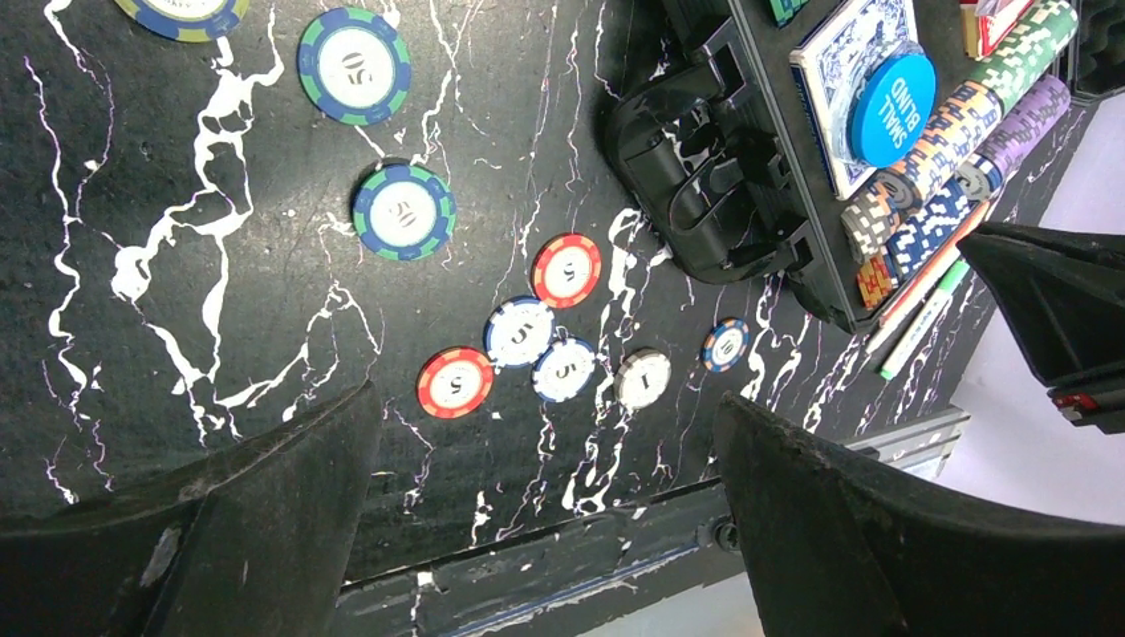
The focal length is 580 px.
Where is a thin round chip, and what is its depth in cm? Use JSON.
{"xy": [353, 59], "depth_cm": 20.6}
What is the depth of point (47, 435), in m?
0.21
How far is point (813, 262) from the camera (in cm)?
31.9
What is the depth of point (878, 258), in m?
0.35
